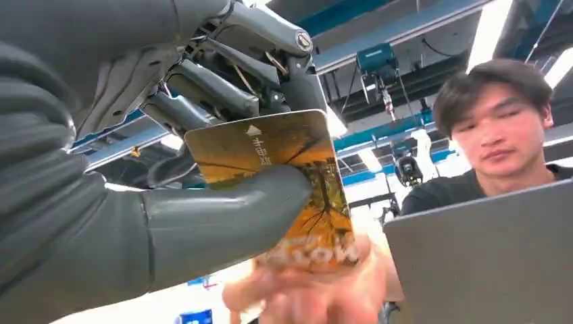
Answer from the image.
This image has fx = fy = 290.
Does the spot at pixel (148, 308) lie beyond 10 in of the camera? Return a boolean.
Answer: true
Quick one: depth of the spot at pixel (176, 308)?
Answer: 0.560 m
